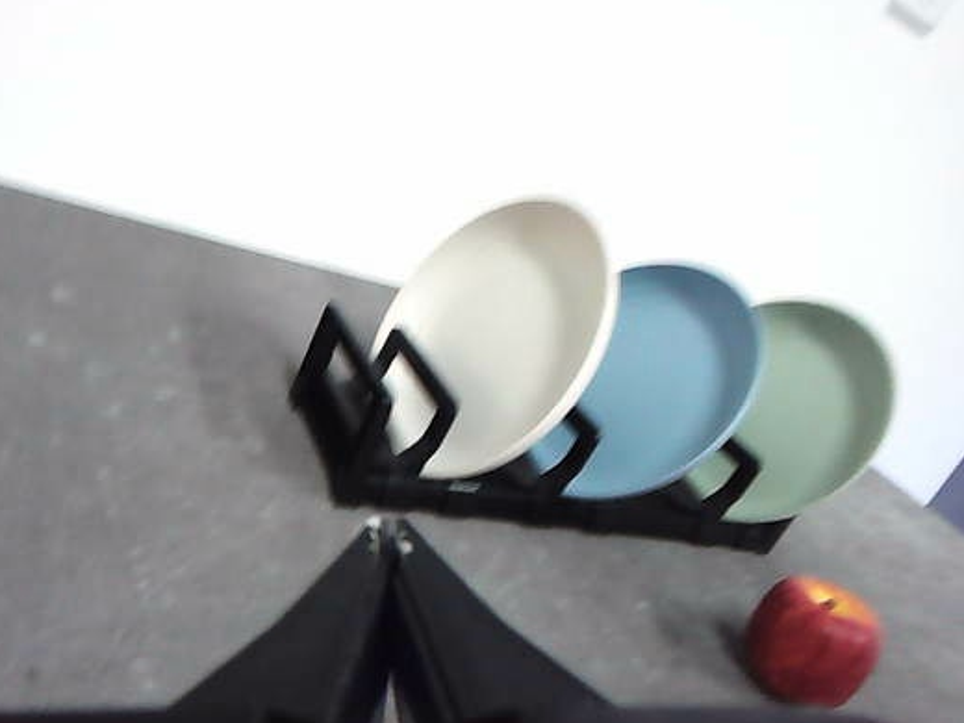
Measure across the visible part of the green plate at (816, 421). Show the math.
Real size ≈ 16.7 cm
Edge pixels: (800, 510), (831, 308)
Size in the image = sqrt((831 - 800)^2 + (510 - 308)^2) = 204 px
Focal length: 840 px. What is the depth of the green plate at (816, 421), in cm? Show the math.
Depth = focal length * real size / size in the image = 840 * 16.7 / 204 = 68.8 cm
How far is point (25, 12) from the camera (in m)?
0.662
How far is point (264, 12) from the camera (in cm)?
72.4
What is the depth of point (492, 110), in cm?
85.1
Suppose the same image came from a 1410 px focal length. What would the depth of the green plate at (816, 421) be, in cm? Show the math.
Depth = focal length * real size / size in the image = 1410 * 16.7 / 204 = 115.4 cm
